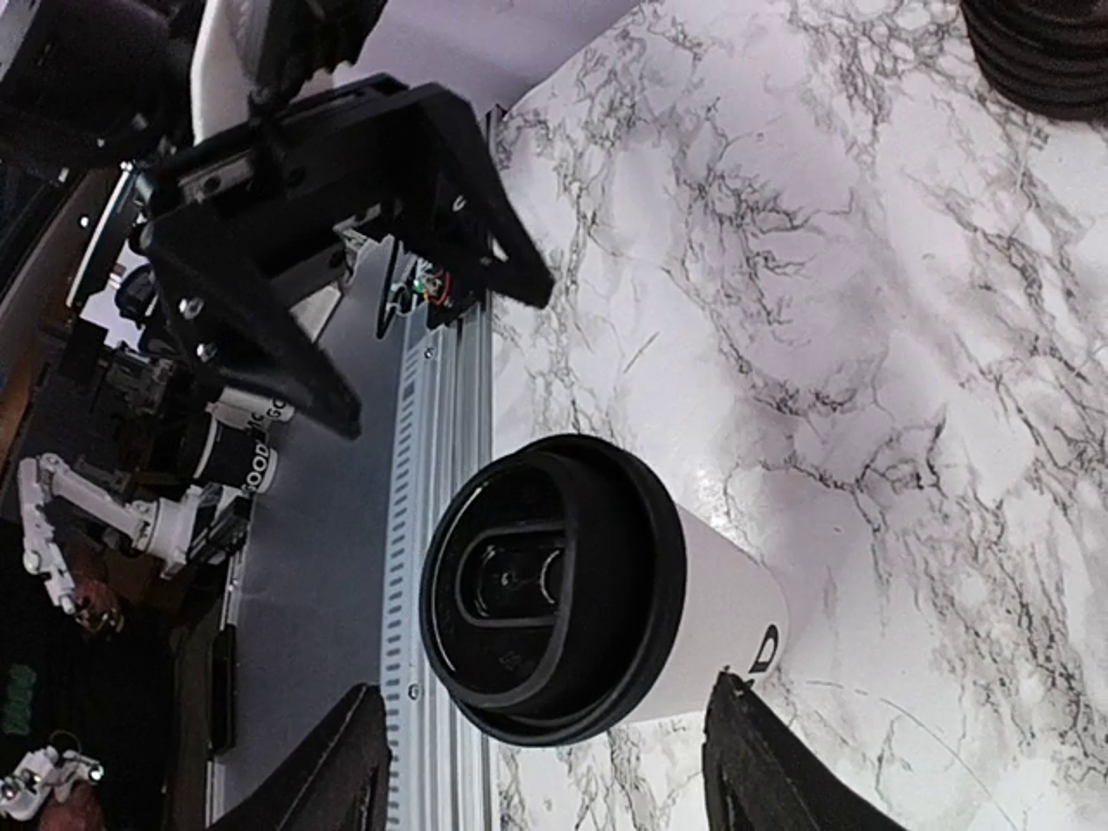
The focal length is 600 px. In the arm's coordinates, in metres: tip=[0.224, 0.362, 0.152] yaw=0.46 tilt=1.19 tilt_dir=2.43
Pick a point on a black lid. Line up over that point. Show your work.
Black lid: at (525, 546)
Going straight down, the gripper lands at: (825, 708)
Error right in the picture ≈ -0.032 m
Error up in the picture ≈ 0.046 m
Picture right, in the arm's axes = (cos(yaw), sin(yaw)) = (cos(0.46), sin(0.46)) = (0.896, 0.444)
Picture up, in the arm's axes = (-sin(yaw), cos(yaw)) = (-0.444, 0.896)
Move = error right × picture right + error up × picture up = -0.032 × (0.896, 0.444) + 0.046 × (-0.444, 0.896) = (-0.049, 0.027) m
Goal = tip + move = (0.224, 0.362) + (-0.049, 0.027) = (0.175, 0.389) m
Length of the move = √((-0.049)² + 0.027²) = 0.056 m
Lined up before the move (within 0.02 m)? 0.056 ≥ 0.02, so no
